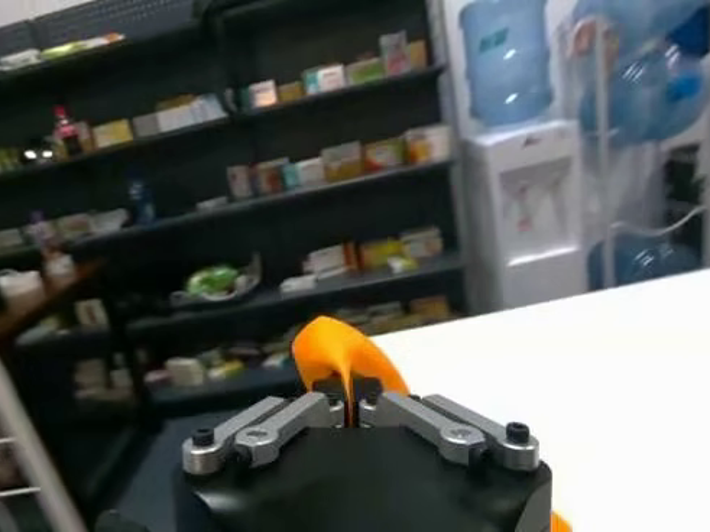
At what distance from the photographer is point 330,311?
2.053 m

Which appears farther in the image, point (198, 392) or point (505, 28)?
point (198, 392)

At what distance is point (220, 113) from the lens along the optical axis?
5.396ft

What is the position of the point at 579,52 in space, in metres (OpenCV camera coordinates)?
(0.728, -0.695, 1.598)

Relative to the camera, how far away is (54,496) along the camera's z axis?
0.369m

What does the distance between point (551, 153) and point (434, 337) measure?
3.754ft

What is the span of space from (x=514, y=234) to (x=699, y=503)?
4.506ft

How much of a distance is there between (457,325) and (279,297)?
4.028 ft

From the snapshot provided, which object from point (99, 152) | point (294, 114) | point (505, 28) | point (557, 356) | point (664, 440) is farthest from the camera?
point (294, 114)

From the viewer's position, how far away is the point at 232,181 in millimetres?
1892

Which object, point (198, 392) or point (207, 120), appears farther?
point (198, 392)

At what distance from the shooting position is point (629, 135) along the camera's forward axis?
5.223ft

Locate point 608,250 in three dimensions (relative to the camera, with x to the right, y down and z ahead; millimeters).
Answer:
(935, -56, 1821)

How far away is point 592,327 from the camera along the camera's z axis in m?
0.597

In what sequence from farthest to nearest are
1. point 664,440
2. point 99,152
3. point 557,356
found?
point 99,152 → point 557,356 → point 664,440

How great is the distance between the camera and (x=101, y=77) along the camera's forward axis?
178.2 cm

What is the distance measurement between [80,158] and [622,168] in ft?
6.869

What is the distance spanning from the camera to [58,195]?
193.5 cm

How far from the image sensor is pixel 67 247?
5.592ft

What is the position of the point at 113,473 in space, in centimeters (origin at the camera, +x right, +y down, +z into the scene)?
(-92.5, 79.3, 173.8)

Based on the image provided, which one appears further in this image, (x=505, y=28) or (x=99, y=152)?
(x=99, y=152)

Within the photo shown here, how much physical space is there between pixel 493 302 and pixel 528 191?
442 mm

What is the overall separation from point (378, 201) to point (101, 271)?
1078mm
